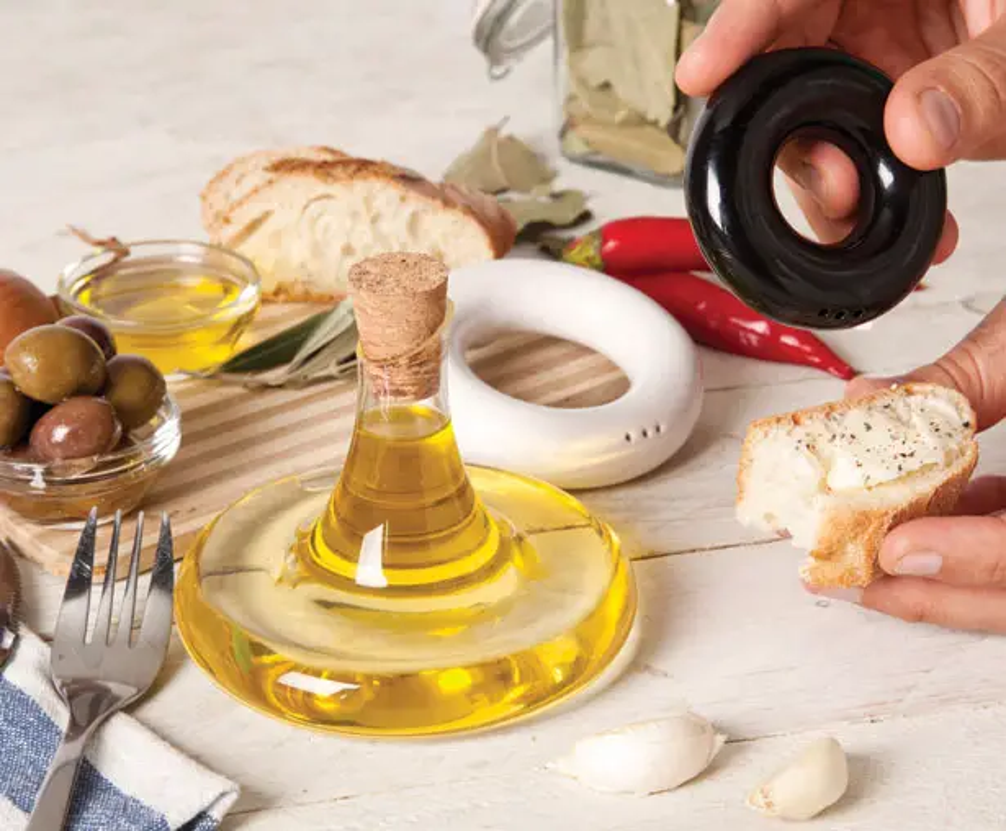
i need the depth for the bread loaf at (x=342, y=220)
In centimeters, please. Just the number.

80.8

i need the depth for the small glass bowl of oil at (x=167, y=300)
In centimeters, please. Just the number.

78.7

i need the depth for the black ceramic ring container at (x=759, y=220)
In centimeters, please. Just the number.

59.7

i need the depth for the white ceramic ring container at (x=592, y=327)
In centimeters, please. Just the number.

76.0

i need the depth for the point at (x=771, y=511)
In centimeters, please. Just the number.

64.6

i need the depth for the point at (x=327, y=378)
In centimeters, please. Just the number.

76.2

